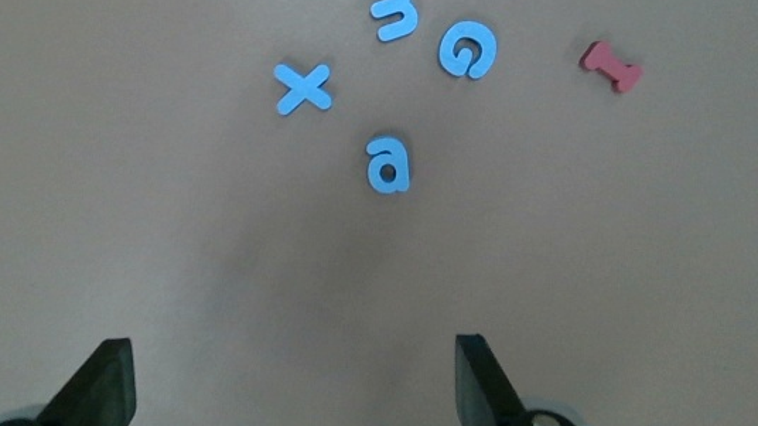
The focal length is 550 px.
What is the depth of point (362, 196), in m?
0.33
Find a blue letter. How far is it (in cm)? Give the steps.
Position in the image: (389, 153)
Edges: (386, 136), (389, 192)
Size in pixels = √((389 − 386)² + (192 − 136)²) = 56 px
Actual size ≈ 3.4 cm
Distance = focal length × actual size / size in pixels = 550 × 3.4 / 56 = 33.4 cm
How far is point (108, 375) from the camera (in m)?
0.13
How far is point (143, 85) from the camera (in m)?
0.32
